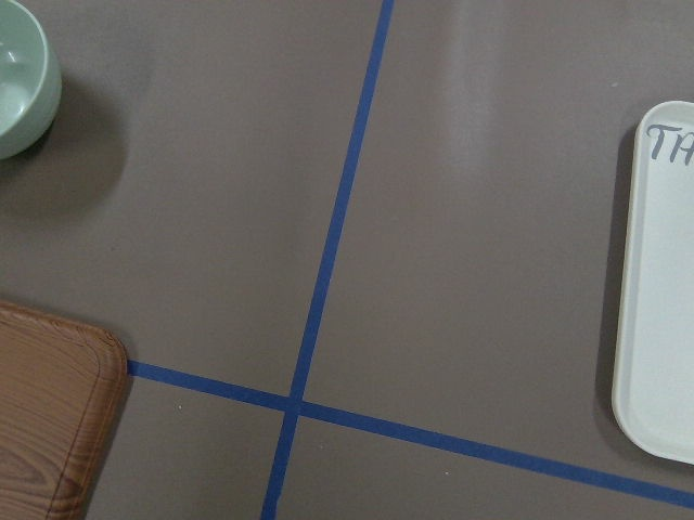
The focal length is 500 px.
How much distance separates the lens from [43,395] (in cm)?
34.7

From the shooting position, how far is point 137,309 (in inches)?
14.81

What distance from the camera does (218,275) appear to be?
1.249ft

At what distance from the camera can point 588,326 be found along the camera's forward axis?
0.362 metres

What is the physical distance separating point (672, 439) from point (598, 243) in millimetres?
143

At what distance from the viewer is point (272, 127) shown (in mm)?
409

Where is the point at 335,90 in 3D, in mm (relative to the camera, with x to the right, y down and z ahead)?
(-10, -142, 415)

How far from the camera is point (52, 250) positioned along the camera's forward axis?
1.275 ft

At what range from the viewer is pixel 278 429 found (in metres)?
0.353

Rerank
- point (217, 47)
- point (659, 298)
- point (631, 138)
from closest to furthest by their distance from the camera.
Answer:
point (659, 298) → point (631, 138) → point (217, 47)

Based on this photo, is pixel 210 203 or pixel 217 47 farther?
pixel 217 47

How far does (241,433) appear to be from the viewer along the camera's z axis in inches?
13.91

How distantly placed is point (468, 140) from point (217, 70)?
0.709 ft

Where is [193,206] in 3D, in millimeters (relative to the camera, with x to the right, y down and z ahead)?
(-120, -44, 395)

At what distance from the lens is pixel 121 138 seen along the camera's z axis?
1.346 ft

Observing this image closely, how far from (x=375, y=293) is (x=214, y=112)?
0.200 m

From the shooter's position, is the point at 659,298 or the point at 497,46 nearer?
the point at 659,298

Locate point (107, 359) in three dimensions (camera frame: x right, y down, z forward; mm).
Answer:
(-169, 68, 355)

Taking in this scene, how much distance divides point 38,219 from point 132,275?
0.303 feet

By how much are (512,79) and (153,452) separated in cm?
39.5

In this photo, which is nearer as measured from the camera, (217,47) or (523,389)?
(523,389)

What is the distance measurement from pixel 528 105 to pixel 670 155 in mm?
115

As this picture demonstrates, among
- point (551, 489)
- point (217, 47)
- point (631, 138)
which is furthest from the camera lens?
point (217, 47)
